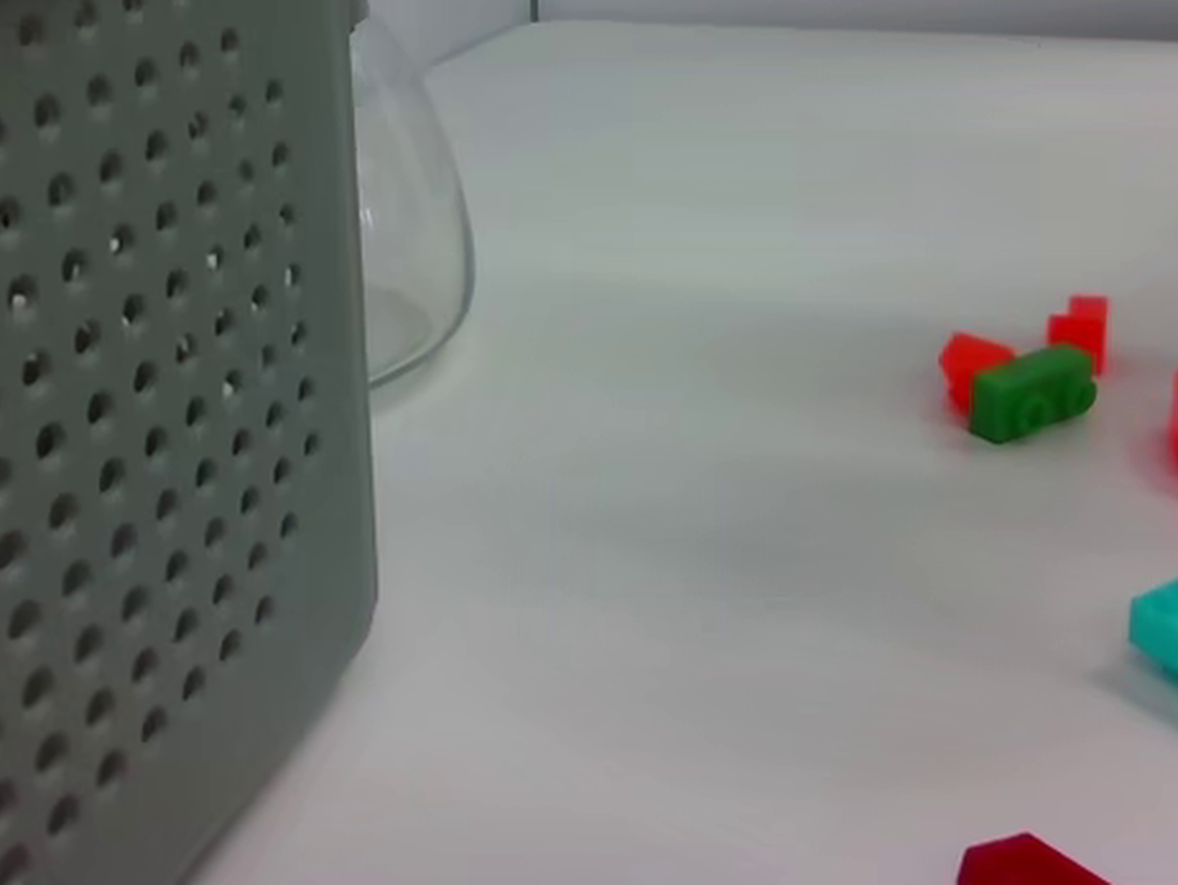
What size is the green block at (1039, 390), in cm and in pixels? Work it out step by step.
True span ≈ 3.2 cm
Edge pixels: (971, 418), (1091, 370)
Span in pixels = √((1091 - 971)² + (418 - 370)²) = 129 px
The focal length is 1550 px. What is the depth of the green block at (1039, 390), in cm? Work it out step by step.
Depth = focal length · true span / span in pixels = 1550 · 3.2 / 129 = 38.4 cm
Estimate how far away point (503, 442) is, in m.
0.391
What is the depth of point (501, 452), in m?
0.387
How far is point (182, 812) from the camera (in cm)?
23.9
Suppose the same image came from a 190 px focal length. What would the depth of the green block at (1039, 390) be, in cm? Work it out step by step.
Depth = focal length · true span / span in pixels = 190 · 3.2 / 129 = 4.7 cm
